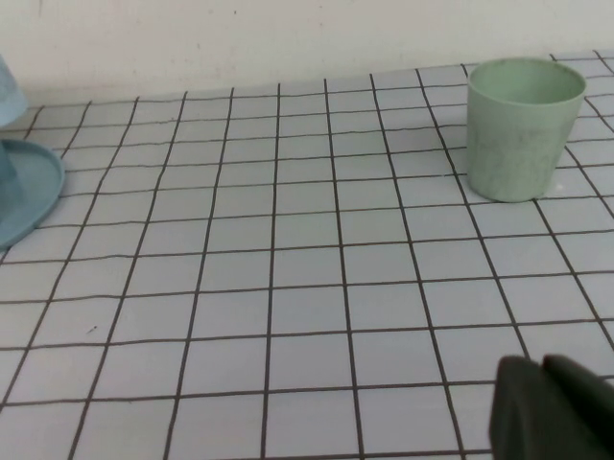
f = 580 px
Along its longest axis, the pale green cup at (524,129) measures 3.9 in.
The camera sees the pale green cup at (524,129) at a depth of 14.4 in.
